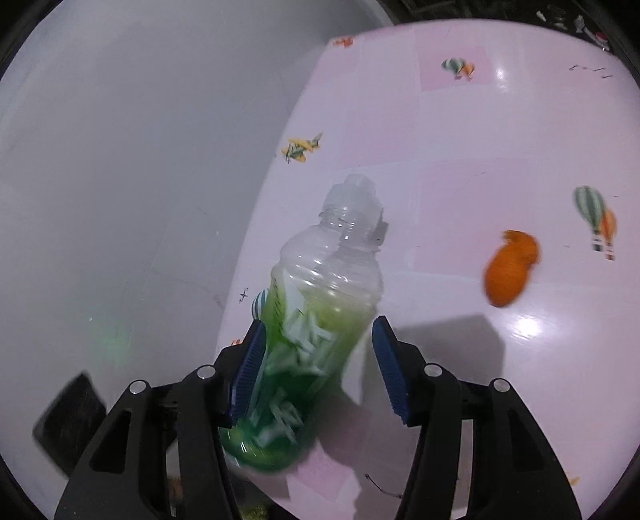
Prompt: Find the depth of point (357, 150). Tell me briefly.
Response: Looking through the camera, point (357, 150) is about 24.0 cm away.

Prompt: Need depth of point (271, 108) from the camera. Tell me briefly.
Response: The scene depth at point (271, 108) is 35.5 cm.

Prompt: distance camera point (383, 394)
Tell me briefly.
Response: The camera is separated from point (383, 394) by 15.5 cm.

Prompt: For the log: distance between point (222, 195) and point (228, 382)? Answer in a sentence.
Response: The segment joining point (222, 195) and point (228, 382) has a length of 30.0 cm.

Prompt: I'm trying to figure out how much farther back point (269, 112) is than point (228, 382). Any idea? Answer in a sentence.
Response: The distance from the camera to point (269, 112) exceeds that to point (228, 382) by 28.1 cm.

